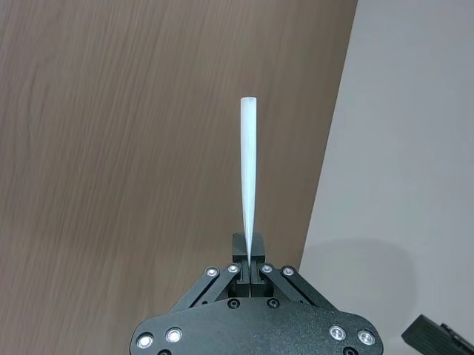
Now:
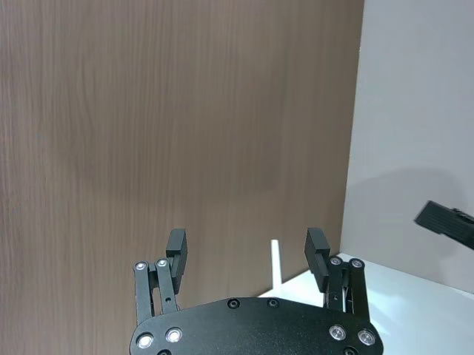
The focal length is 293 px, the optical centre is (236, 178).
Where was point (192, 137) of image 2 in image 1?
[151, 178]
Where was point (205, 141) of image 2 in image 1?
[164, 184]
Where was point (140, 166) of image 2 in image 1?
[81, 204]
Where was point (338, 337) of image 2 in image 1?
on the gripper
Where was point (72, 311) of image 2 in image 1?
out of view
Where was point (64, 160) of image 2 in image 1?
out of view
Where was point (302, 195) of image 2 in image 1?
hidden
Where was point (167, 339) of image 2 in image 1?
on the gripper
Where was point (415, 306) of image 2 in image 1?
out of view
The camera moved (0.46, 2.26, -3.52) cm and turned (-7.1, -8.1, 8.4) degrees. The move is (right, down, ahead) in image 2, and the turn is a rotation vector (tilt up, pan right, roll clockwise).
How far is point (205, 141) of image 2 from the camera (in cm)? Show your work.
In image 1: (164, 184)
Lens distortion: small
Without the rotation = (164, 184) rotated by (7.1, 8.1, -8.4) degrees = (205, 155)
Shift in y = 155 - 141 = 14 px
Pixels from centre = 155 - 178 = -23 px
Depth = (focal length * move down - pixels from centre * move ahead) / shift = (293 * 2.26 - (-23) * (-3.52)) / 14 = (662.18 - 80.96) / 14 = 581.22 / 14 = 41.5 cm
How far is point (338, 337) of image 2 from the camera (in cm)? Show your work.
In image 1: it moves with the camera, so can't triangulate
Depth by eye ~ 10.7 cm
